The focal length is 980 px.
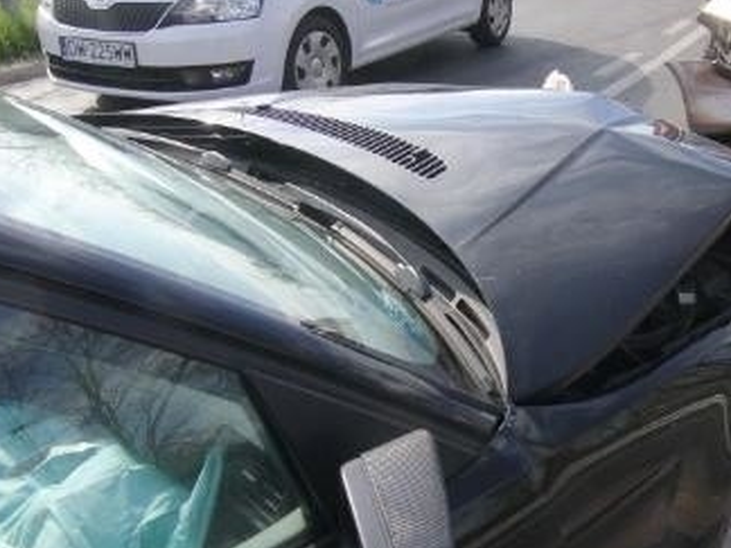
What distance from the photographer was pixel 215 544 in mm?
1269

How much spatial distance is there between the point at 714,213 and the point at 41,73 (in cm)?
688

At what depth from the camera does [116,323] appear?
1.13 metres

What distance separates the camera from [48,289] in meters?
1.10

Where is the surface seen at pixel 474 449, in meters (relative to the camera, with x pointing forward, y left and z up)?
(1.44, -0.16, -0.26)

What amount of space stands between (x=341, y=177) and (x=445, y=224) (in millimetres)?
311

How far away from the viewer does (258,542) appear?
1256 mm

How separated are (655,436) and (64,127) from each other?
1.17m

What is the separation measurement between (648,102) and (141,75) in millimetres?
3645

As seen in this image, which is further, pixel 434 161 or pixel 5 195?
pixel 434 161

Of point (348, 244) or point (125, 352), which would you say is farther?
point (348, 244)

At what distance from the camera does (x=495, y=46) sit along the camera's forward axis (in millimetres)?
9307

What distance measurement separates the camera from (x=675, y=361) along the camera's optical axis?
6.06 feet

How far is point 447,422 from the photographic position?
4.61 ft

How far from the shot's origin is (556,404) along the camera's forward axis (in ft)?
5.24

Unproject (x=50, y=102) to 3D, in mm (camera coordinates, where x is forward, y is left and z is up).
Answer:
(7035, 2133, 1182)

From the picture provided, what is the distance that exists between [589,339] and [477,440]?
359mm

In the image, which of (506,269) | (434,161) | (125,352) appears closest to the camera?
(125,352)

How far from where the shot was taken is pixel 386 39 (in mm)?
7527

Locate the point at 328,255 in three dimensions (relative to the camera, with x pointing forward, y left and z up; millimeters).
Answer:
(1724, 60, 32)

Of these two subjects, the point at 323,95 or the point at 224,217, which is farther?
the point at 323,95

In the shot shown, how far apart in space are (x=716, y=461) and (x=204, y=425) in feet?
3.67

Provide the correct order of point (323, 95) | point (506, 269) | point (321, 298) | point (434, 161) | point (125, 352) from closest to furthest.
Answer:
point (125, 352) → point (321, 298) → point (506, 269) → point (434, 161) → point (323, 95)
